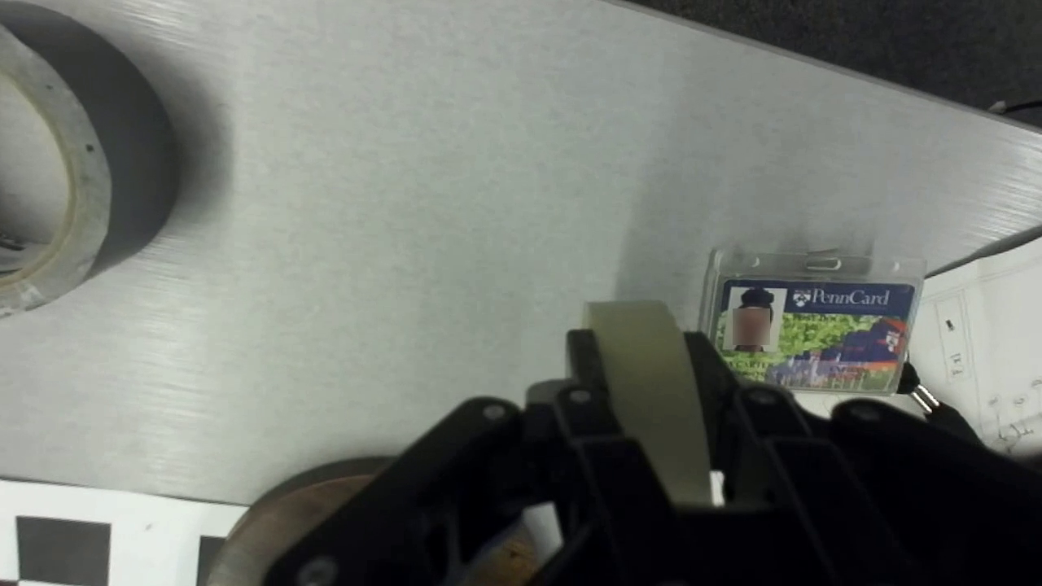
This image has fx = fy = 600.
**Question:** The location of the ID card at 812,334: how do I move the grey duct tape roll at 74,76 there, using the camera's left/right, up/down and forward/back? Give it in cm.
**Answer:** right by 27.7; down by 8.9; forward by 8.6

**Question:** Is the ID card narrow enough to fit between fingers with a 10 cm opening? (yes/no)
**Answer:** yes

